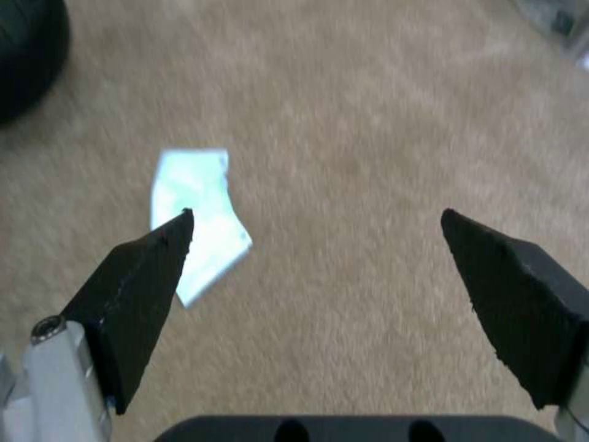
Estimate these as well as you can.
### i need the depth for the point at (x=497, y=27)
Depth: 65.8 cm.

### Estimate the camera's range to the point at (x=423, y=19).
About 61.3 cm.

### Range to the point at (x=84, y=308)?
Somewhere near 7.3 cm.

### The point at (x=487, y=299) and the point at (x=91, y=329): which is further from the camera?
The point at (x=487, y=299).

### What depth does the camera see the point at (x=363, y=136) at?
The depth is 45.1 cm.

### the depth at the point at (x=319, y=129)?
44.2 cm from the camera.

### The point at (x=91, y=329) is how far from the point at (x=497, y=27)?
Around 84.2 cm.

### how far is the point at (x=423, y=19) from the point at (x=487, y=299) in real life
roughly 64.4 cm

